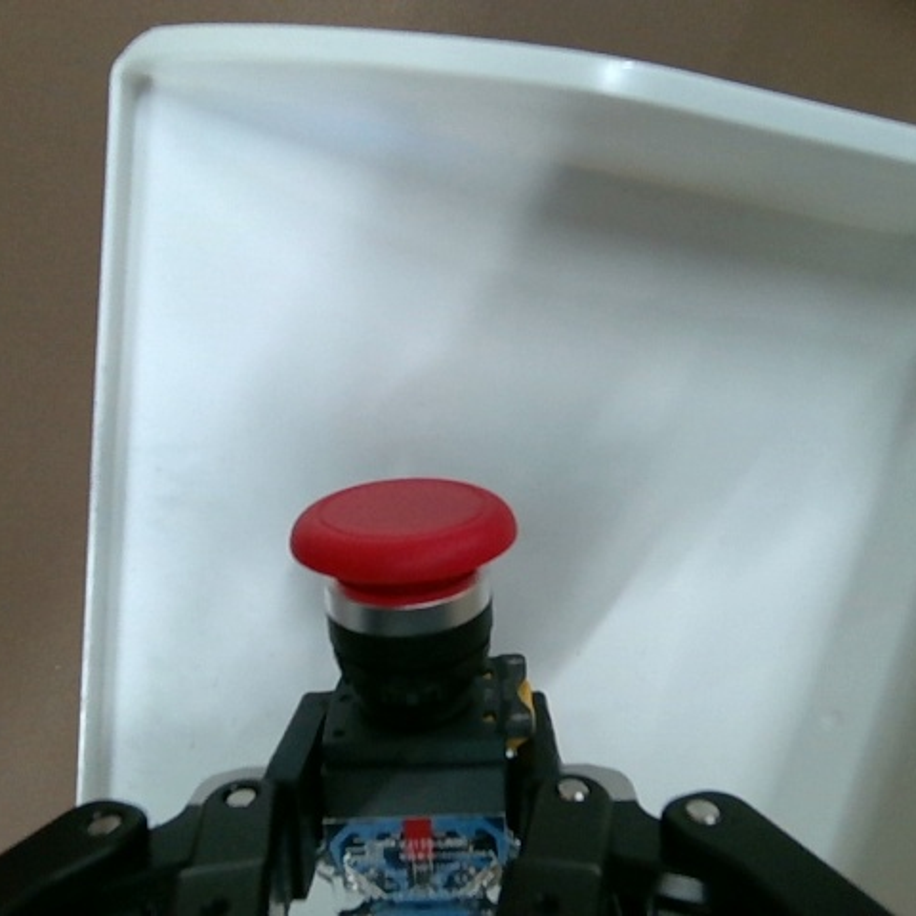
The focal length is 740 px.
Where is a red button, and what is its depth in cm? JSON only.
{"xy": [401, 542], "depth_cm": 12.3}
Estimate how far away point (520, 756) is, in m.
0.133
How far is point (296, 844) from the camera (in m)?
0.124
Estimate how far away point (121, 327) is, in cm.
14.8
